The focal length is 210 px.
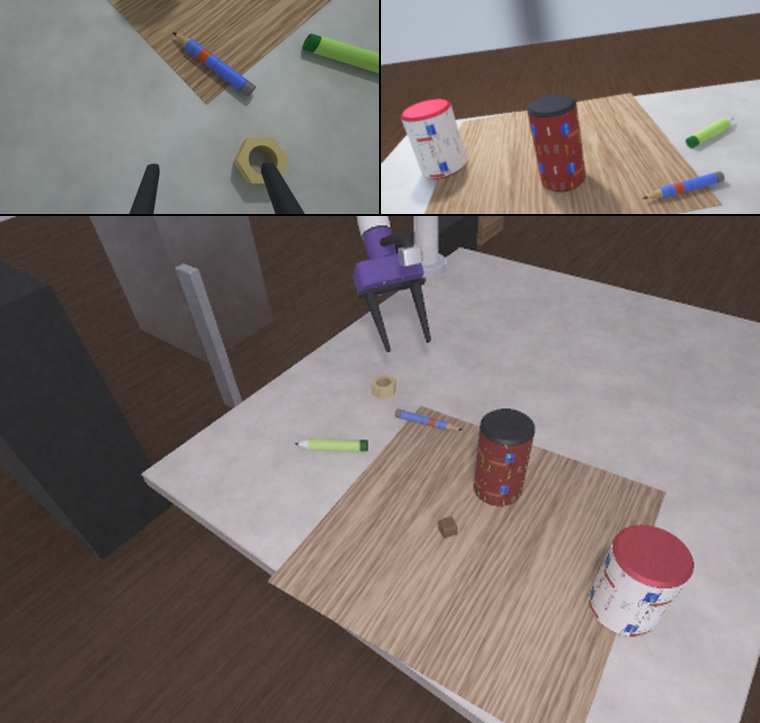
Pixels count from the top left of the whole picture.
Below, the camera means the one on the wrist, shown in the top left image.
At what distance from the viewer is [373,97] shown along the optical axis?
0.21 metres

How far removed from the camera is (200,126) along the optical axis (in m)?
0.21

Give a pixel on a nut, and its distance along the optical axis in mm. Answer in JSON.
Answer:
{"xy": [268, 149], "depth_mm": 186}

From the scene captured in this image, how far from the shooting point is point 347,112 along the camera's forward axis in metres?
0.21

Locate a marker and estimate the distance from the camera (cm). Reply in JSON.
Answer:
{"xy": [217, 65], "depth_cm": 21.5}

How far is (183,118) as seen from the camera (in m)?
0.21

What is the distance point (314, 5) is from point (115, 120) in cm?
27.1

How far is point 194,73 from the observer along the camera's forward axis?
0.23 meters

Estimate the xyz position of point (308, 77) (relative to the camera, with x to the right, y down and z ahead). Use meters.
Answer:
(0.129, -0.032, 0.223)

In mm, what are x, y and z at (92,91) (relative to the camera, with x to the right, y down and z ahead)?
(-107, -17, 226)

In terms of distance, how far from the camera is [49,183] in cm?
19.7

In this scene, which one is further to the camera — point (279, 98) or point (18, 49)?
point (18, 49)

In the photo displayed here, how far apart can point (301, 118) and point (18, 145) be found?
28.9 centimetres

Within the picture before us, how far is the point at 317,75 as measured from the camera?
22.3cm

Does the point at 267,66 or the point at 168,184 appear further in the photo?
the point at 267,66

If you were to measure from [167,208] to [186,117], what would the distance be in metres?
0.09

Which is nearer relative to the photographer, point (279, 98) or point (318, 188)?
point (318, 188)

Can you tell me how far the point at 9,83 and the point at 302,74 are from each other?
1.069 ft

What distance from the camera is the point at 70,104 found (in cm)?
22.1
